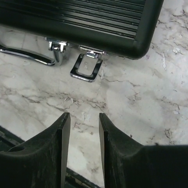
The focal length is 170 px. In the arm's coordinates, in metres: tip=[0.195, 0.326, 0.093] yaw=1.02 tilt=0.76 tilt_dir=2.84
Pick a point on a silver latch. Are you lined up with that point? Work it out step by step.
Silver latch: at (86, 67)
Spot straight below the gripper: (101, 100)
Error right in the picture ≈ -0.020 m
Error up in the picture ≈ 0.044 m
Picture right, in the arm's axes = (cos(yaw), sin(yaw)) = (cos(1.02), sin(1.02)) = (0.523, 0.852)
Picture up, in the arm's axes = (-sin(yaw), cos(yaw)) = (-0.852, 0.523)
Move = error right × picture right + error up × picture up = -0.020 × (0.523, 0.852) + 0.044 × (-0.852, 0.523) = (-0.048, 0.006) m
New position = tip + move = (0.195, 0.326) + (-0.048, 0.006) = (0.147, 0.332) m
Length of the move = √((-0.048)² + 0.006²) = 0.048 m
Lined up (within 0.02 m)? 0.048 ≥ 0.02, so no
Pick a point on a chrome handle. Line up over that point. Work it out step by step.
Chrome handle: at (22, 52)
Spot straight below the gripper: (101, 100)
Error right in the picture ≈ -0.107 m
Error up in the picture ≈ 0.065 m
Picture right, in the arm's axes = (cos(yaw), sin(yaw)) = (cos(1.02), sin(1.02)) = (0.523, 0.852)
Picture up, in the arm's axes = (-sin(yaw), cos(yaw)) = (-0.852, 0.523)
Move = error right × picture right + error up × picture up = -0.107 × (0.523, 0.852) + 0.065 × (-0.852, 0.523) = (-0.111, -0.057) m
New position = tip + move = (0.195, 0.326) + (-0.111, -0.057) = (0.084, 0.269) m
Length of the move = √((-0.111)² + (-0.057)²) = 0.125 m
Lined up to begin with (within 0.02 m)? 0.125 ≥ 0.02, so no
